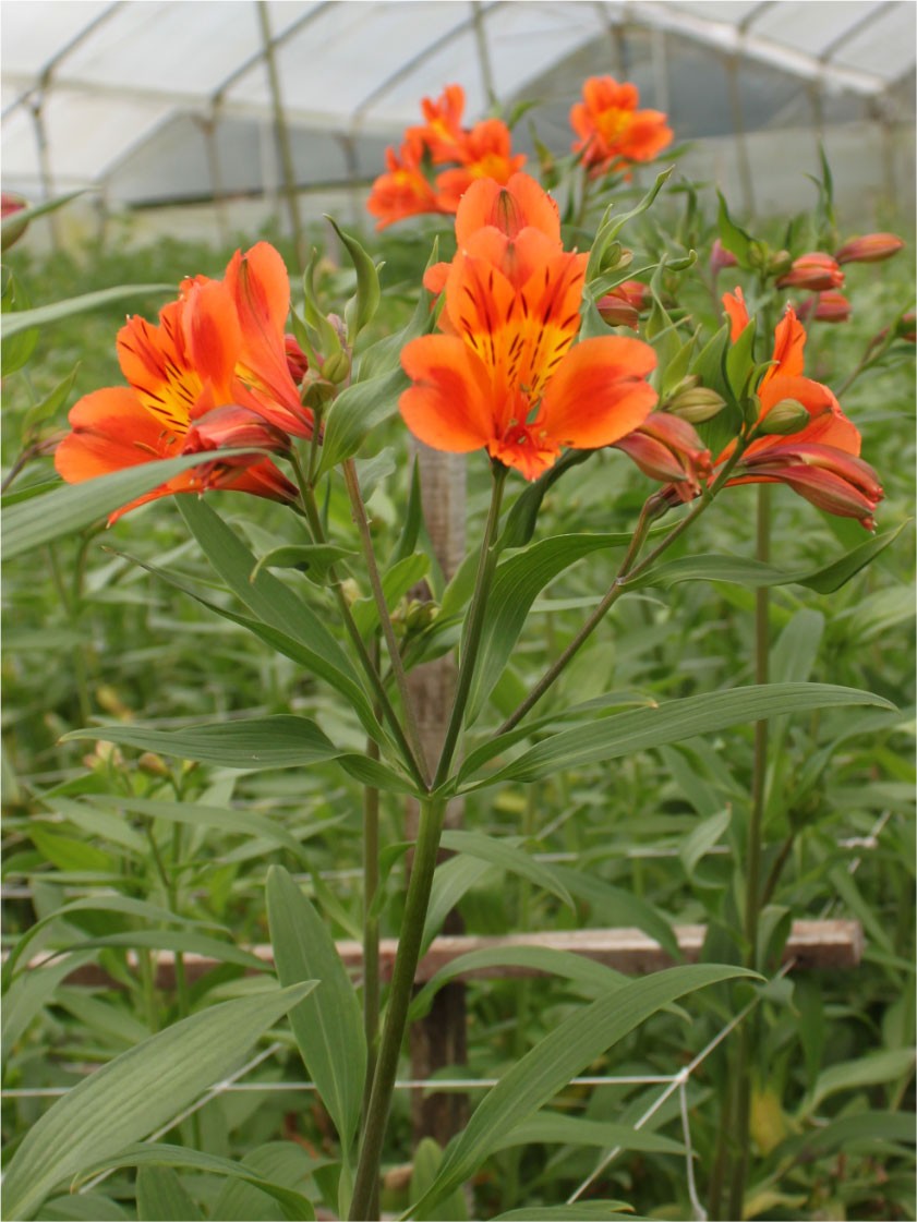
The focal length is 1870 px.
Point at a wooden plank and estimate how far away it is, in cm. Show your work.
Position in the image: (592, 945)
Edges: (29, 963), (860, 939)
Size in the image = √((860 - 29)² + (963 - 939)²) = 831 px
Actual size ≈ 31.6 cm
Depth = focal length × actual size / size in the image = 1870 × 31.6 / 831 = 71.1 cm
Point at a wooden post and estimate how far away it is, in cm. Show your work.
Position in the image: (431, 727)
Edges: (441, 454), (441, 1142)
Size in the image = 1142 - 454 = 688 px
Actual size ≈ 26.1 cm
Depth = focal length × actual size / size in the image = 1870 × 26.1 / 688 = 70.9 cm
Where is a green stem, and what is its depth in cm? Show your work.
Position in the image: (353, 629)
Edges: (290, 456), (422, 788)
Size in the image = √((422 - 290)² + (788 - 456)²) = 357 px
Actual size ≈ 9.1 cm
Depth = focal length × actual size / size in the image = 1870 × 9.1 / 357 = 47.7 cm
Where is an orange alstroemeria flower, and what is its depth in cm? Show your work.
Position in the image: (519, 343)
Edges: (490, 180), (543, 471)
Size in the image = √((543 - 490)² + (471 - 180)²) = 296 px
Actual size ≈ 7.0 cm
Depth = focal length × actual size / size in the image = 1870 × 7.0 / 296 = 44.2 cm
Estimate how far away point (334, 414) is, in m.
0.456
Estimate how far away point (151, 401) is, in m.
0.467
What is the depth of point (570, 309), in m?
0.445
